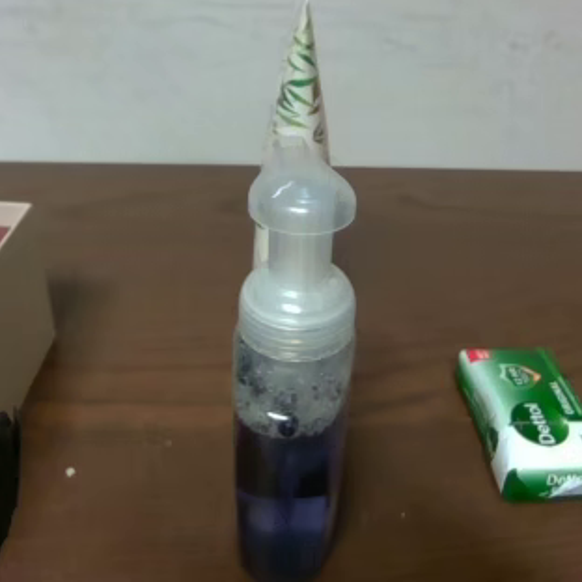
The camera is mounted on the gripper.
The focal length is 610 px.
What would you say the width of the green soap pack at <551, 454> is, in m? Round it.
0.05
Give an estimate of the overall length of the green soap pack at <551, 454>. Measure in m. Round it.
0.08
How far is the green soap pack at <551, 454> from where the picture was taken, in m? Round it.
0.28
